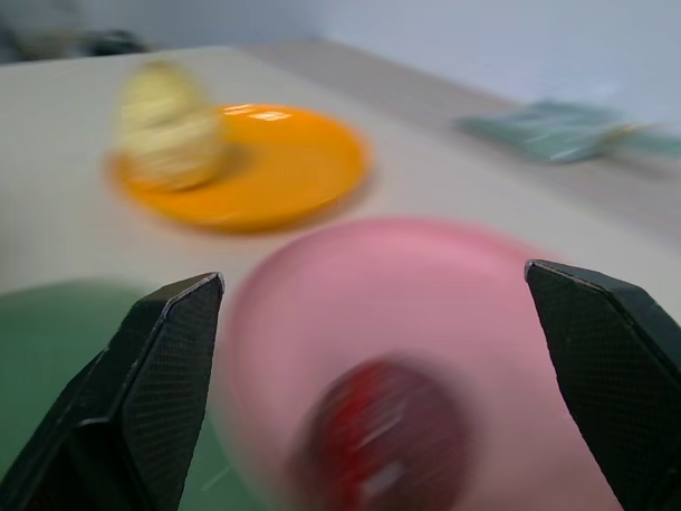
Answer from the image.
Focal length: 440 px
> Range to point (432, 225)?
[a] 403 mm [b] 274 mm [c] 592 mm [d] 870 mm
b
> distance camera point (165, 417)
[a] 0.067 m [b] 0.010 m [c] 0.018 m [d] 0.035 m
a
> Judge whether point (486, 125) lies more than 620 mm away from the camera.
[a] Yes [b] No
b
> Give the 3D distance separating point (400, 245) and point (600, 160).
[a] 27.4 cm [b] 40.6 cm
a
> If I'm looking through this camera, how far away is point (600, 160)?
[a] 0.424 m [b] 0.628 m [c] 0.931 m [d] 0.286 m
a
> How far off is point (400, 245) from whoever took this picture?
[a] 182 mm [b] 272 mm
b
